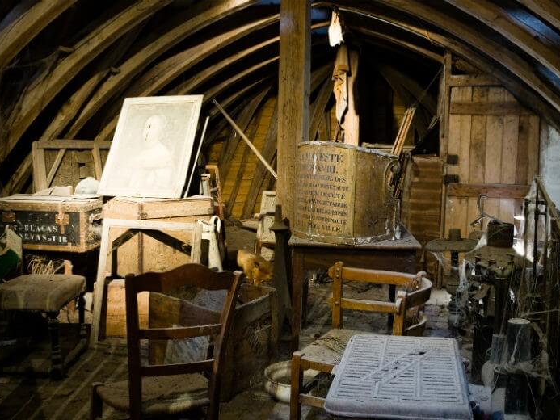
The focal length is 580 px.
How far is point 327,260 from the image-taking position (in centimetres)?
431

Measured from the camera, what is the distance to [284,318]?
5106mm

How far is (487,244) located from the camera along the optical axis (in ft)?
14.8

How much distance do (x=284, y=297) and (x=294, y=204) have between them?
2.62 ft

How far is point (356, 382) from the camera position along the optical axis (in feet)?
7.28

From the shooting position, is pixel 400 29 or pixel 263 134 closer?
pixel 400 29

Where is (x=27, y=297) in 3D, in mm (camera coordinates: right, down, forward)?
(-1725, 602, 4157)

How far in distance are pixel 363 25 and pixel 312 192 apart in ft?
13.5

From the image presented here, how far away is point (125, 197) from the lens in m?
5.51

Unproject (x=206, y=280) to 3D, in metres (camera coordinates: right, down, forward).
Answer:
(-0.35, 0.34, 2.85)

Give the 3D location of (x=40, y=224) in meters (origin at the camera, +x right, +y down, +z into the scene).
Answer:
(-2.06, 0.13, 5.23)

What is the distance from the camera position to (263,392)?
391cm

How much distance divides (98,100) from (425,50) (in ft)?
12.9

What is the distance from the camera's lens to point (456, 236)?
6.40 meters

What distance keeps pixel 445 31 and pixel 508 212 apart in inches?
88.0

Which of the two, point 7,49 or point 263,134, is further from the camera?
point 263,134

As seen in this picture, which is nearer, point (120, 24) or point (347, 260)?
point (347, 260)

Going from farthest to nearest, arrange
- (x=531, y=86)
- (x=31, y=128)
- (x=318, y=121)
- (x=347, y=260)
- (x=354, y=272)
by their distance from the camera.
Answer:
(x=318, y=121), (x=31, y=128), (x=531, y=86), (x=347, y=260), (x=354, y=272)

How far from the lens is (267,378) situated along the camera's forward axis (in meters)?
3.91

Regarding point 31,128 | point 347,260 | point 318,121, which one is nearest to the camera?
point 347,260

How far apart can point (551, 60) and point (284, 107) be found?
223 centimetres

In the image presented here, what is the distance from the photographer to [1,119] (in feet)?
18.5

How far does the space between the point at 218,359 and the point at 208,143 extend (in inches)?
287
